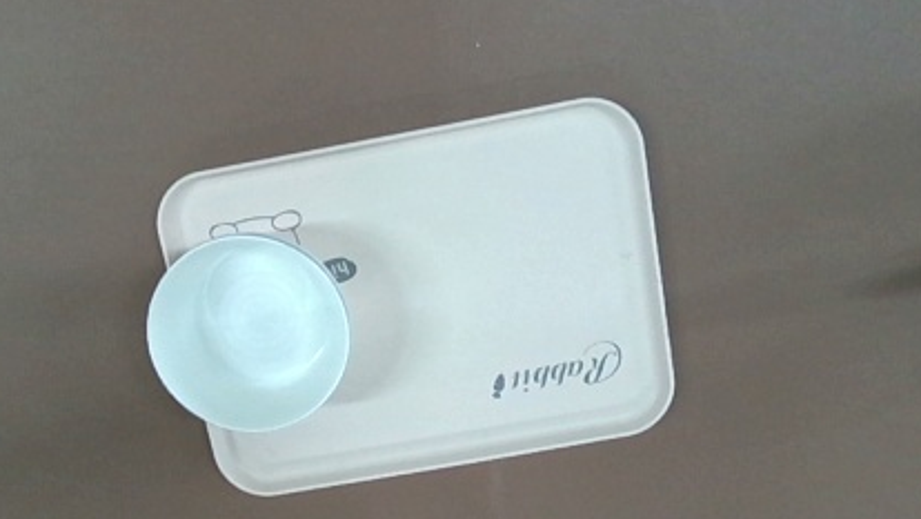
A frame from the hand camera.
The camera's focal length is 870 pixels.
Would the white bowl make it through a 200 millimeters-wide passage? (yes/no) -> yes
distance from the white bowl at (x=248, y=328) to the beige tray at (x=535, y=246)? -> around 189 millimeters
